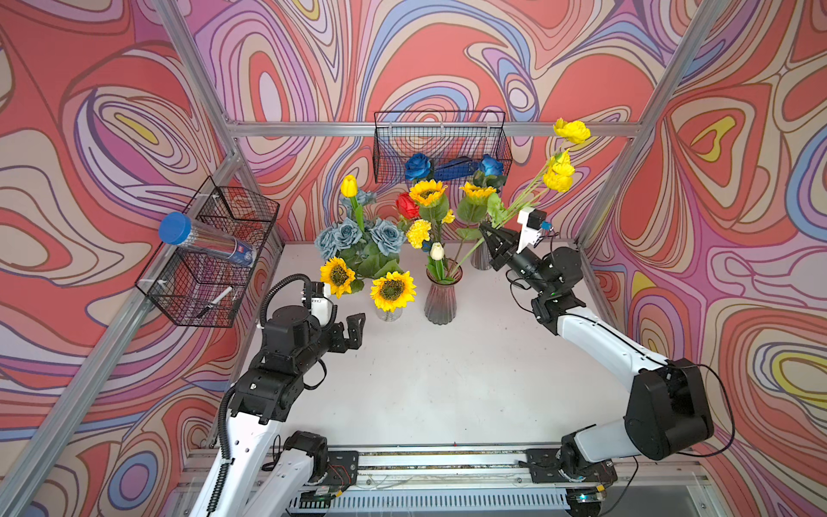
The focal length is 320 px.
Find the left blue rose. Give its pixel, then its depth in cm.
(417, 166), 75.5 cm
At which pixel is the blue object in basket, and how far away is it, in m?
(462, 167), 0.917 m
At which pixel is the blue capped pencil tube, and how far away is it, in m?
(181, 230), 0.624 m
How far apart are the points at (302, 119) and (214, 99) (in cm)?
21.8
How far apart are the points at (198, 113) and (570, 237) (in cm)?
129.0
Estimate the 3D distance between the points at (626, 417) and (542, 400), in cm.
40.0
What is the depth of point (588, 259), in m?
1.232
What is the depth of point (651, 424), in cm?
43.7
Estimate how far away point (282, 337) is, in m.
0.486
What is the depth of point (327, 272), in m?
0.727
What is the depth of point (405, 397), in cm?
85.6
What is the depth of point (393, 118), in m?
0.912
